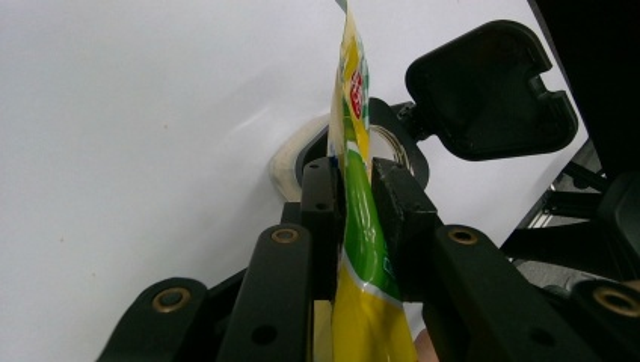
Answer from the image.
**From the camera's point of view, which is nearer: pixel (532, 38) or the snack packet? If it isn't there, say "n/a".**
The snack packet.

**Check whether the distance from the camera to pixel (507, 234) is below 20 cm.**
No.

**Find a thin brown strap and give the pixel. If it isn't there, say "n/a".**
n/a

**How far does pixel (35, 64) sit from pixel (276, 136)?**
About 15.7 cm.

